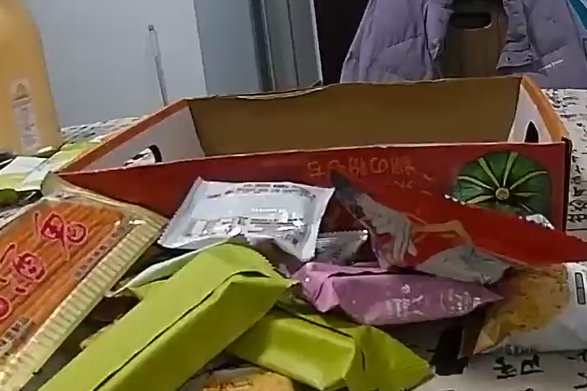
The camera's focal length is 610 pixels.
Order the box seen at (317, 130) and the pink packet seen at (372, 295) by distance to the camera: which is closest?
The pink packet

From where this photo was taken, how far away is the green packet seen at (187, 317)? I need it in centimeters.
23.3 centimeters

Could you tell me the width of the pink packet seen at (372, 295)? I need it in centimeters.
2.2 centimeters

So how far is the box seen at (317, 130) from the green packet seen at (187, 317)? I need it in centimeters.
36.1 centimeters

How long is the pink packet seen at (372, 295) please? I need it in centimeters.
8.4 centimeters

